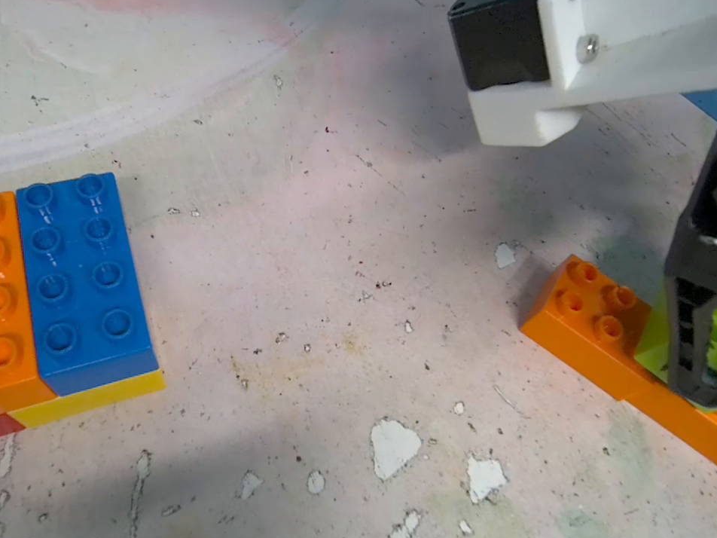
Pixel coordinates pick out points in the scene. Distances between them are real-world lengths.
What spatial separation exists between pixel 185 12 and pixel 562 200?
0.21 metres

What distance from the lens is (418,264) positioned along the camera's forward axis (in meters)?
0.22

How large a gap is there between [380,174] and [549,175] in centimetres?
8.6

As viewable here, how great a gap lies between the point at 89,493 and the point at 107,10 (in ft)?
0.72

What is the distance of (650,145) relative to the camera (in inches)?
11.36

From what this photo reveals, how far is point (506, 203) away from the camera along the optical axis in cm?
25.0

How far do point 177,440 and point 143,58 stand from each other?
0.17m

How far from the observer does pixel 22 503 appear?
15.1 cm

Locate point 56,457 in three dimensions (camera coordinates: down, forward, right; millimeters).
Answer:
(60, 159, -102)

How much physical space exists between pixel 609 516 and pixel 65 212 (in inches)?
8.54

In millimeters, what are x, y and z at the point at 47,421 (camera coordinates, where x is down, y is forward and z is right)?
(49, 161, -106)

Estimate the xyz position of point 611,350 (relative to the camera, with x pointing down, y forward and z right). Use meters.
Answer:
(0.029, 0.198, 0.093)

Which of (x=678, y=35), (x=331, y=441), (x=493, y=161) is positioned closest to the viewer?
(x=678, y=35)

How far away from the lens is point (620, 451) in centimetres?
20.5

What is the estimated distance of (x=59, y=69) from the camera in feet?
0.76

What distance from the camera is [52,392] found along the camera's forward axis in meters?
0.14

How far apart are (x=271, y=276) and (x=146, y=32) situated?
0.466 ft

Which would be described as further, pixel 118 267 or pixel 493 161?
pixel 493 161

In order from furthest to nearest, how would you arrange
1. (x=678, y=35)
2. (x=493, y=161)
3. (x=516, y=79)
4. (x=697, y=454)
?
(x=493, y=161) → (x=697, y=454) → (x=516, y=79) → (x=678, y=35)

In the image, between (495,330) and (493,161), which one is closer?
(495,330)

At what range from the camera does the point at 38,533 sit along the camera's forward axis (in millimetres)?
148

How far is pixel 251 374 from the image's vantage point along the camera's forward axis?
0.19m

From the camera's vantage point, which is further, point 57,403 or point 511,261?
point 511,261
